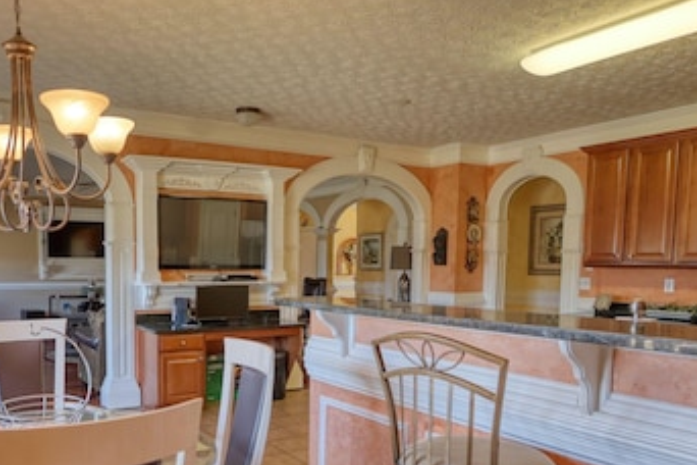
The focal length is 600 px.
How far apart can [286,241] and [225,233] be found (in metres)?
0.69

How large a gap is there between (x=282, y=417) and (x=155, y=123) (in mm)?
2706

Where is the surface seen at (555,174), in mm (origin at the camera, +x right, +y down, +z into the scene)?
(1908, -507, 6139)

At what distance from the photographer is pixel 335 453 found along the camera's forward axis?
2.64m

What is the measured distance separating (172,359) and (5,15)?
2.81 meters

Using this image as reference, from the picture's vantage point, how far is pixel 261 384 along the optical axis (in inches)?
78.5

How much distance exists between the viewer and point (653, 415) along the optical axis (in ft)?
5.15

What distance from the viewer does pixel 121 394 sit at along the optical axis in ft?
15.8

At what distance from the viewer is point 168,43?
3467 mm

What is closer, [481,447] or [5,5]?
[481,447]

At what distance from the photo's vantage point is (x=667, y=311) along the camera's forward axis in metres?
5.07

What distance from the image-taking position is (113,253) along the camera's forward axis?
4.91m

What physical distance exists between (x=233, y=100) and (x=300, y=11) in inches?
67.0

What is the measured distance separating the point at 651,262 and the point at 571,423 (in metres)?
3.83

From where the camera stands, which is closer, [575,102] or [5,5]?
[5,5]

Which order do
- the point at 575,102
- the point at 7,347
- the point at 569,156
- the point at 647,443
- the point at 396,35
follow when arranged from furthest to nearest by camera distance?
1. the point at 569,156
2. the point at 575,102
3. the point at 396,35
4. the point at 7,347
5. the point at 647,443

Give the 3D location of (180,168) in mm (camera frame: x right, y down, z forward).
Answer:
(-1498, -553, 5228)

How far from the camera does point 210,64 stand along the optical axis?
3841 millimetres

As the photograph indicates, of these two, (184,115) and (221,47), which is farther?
(184,115)

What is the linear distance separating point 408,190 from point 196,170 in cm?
233

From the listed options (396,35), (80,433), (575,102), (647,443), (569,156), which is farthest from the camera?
(569,156)

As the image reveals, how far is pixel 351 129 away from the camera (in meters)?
5.74

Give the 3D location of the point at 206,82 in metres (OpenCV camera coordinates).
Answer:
(-1.00, -1.02, 4.21)
